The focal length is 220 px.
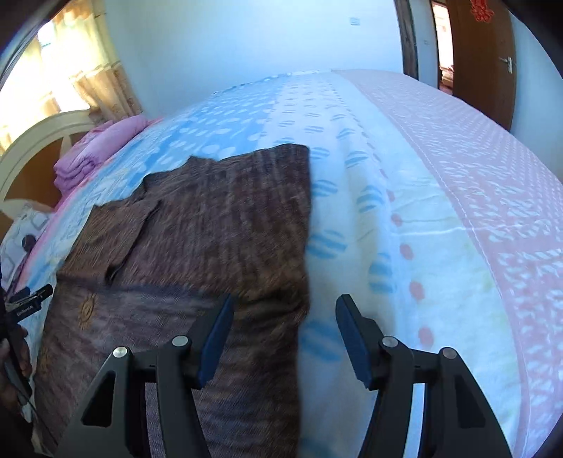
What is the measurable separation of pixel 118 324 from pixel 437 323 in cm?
24.6

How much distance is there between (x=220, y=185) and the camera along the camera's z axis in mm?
228

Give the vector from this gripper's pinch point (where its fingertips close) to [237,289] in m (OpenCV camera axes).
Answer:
(-0.032, -0.005, 0.013)

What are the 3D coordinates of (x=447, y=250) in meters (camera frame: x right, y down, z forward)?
(0.124, 0.006, 0.131)

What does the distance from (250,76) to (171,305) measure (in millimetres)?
2133

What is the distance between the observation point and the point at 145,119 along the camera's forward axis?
3.331ft

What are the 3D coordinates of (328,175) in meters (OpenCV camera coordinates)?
(0.047, -0.071, 0.216)

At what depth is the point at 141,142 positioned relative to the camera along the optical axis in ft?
2.026

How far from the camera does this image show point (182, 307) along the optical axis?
0.143 metres

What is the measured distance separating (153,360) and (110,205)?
0.410 meters

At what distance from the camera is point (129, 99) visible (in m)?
1.156

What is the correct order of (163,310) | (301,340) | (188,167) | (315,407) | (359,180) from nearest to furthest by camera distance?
(315,407) → (301,340) → (163,310) → (359,180) → (188,167)

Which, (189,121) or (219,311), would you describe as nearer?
(219,311)

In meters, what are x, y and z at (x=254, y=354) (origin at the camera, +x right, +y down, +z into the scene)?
(-0.017, 0.064, 0.112)

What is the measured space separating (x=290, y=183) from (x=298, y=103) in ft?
1.101

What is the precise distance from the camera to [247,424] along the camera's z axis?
0.280ft

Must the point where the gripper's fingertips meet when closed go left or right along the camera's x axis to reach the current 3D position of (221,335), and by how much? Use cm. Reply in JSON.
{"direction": "left", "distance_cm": 3.0}

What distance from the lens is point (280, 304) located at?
0.126 m

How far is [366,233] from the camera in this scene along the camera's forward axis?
0.156 m

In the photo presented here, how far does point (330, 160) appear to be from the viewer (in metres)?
0.233

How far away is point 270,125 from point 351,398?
385mm

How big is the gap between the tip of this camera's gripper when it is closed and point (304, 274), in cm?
2.1

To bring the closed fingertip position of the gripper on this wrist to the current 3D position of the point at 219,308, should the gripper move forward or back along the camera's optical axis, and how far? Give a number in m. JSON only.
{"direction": "back", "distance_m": 0.033}

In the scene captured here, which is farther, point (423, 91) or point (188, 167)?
point (423, 91)

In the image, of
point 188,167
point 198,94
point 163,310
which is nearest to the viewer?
point 163,310

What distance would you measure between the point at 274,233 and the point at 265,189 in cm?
5.8

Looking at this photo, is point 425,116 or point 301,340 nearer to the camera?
point 301,340
